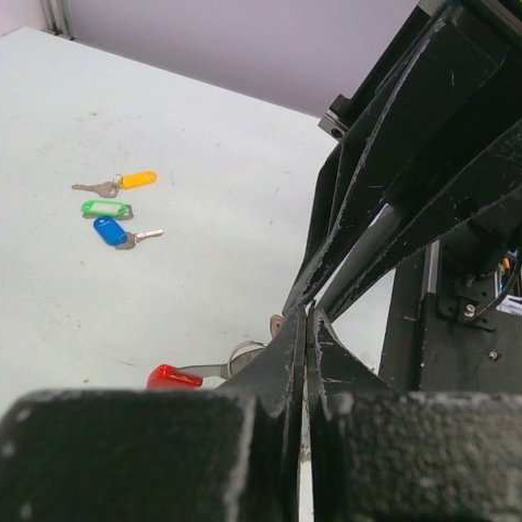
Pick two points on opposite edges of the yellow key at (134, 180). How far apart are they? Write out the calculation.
Actual span ≈ 4.6 cm
Opposite edges: (119, 184), (156, 175)
Span in the image = √((156 − 119)² + (184 − 175)²) = 38 px
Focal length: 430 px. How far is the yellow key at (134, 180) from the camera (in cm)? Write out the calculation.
Depth = focal length × actual span / span in the image = 430 × 4.6 / 38 = 52.1 cm
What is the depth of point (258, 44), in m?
0.717
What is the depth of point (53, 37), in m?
0.719
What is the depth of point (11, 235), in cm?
44.4
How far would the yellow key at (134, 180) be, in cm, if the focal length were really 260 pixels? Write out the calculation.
Depth = focal length × actual span / span in the image = 260 × 4.6 / 38 = 31.5 cm
